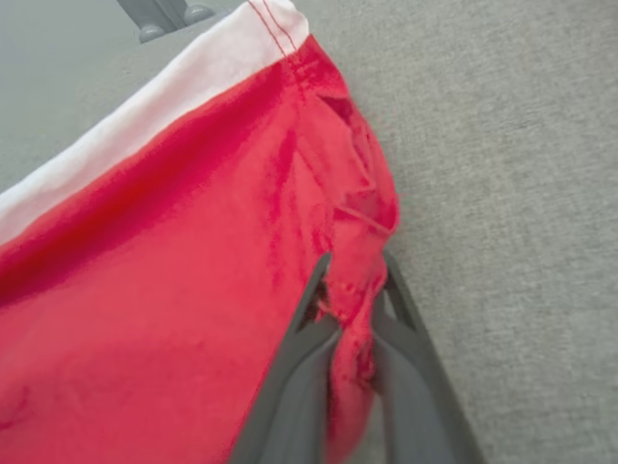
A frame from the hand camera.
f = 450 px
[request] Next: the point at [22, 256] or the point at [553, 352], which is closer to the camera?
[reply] the point at [553, 352]
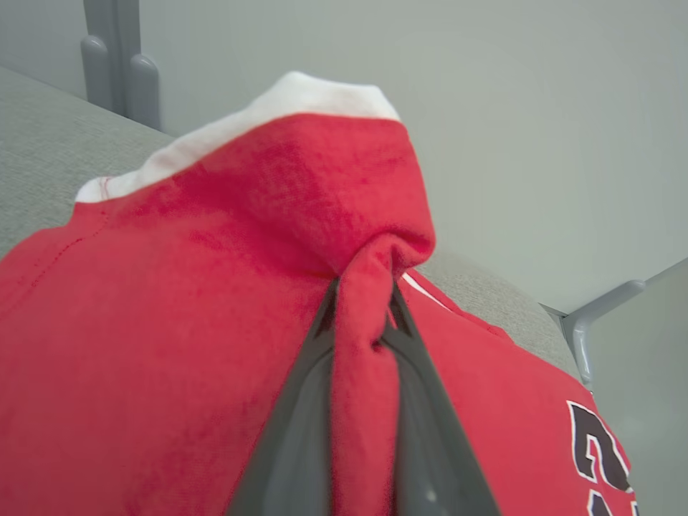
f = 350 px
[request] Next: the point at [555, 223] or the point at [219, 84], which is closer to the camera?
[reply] the point at [219, 84]
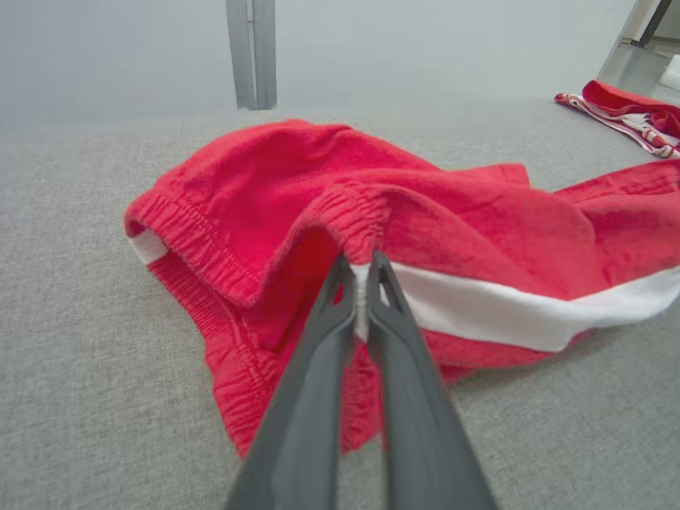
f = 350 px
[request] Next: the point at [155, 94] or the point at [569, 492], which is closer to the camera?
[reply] the point at [569, 492]
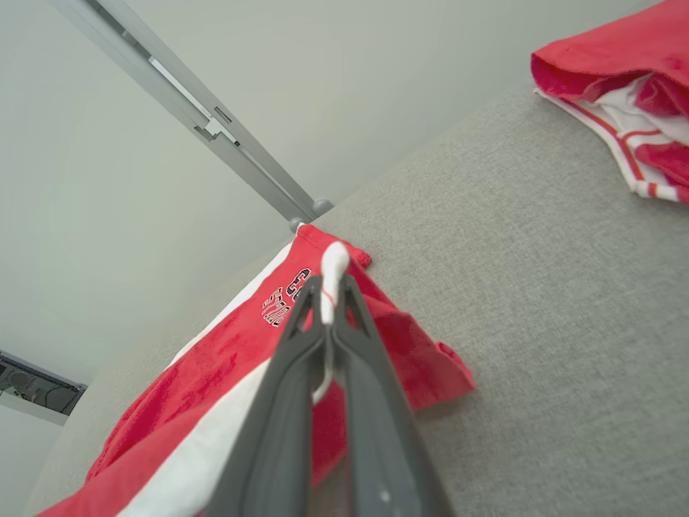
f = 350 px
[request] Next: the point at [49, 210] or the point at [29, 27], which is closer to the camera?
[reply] the point at [29, 27]
